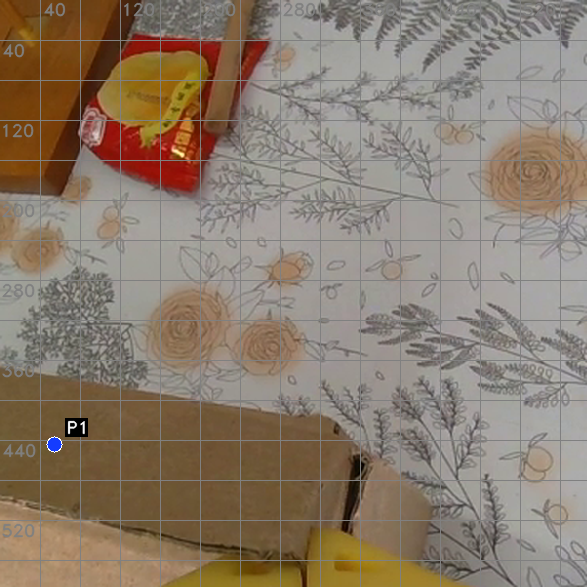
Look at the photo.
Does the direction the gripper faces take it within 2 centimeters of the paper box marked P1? No.
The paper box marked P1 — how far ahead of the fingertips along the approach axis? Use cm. Close to 2.1 centimeters.
